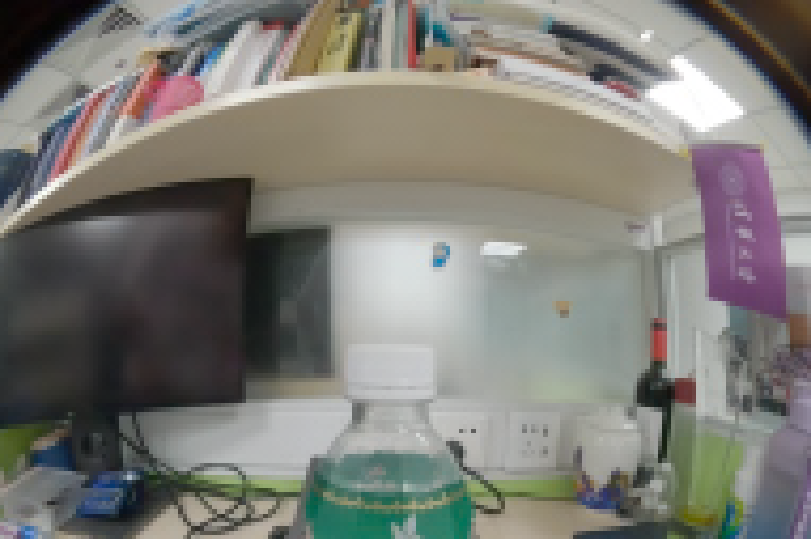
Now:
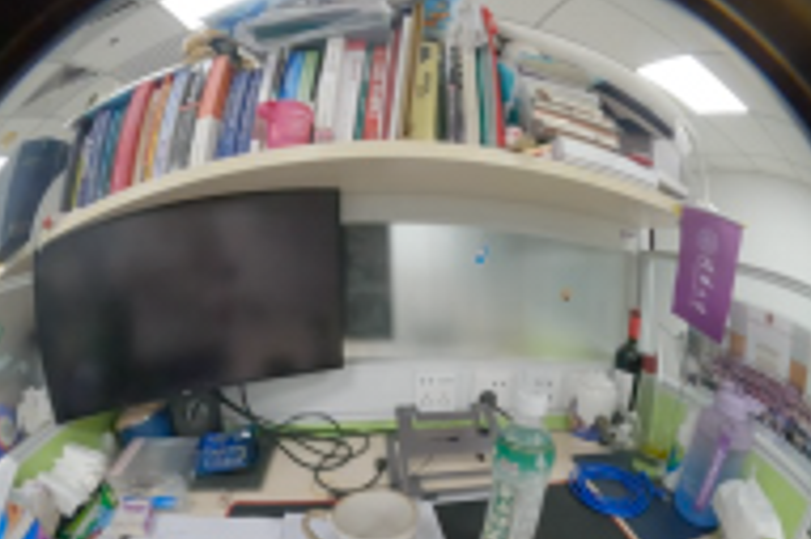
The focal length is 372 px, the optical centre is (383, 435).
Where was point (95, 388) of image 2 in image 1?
[3, 399]
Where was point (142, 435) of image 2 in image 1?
[45, 462]
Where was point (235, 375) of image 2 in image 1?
[124, 400]
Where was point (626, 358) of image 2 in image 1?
[651, 389]
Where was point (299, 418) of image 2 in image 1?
[205, 467]
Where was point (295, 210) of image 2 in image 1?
[200, 205]
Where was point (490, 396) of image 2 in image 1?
[457, 449]
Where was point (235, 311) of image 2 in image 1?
[125, 323]
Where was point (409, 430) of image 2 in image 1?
hidden
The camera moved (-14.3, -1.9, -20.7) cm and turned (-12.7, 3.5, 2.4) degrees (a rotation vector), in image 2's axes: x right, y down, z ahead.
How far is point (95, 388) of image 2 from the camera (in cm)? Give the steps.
In image 1: (3, 399)
Lens distortion: too large to triangulate
Depth by eye ≈ 48.2 cm
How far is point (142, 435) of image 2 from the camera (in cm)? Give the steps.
In image 1: (45, 462)
Lens distortion: too large to triangulate
Depth by eye ≈ 60.5 cm
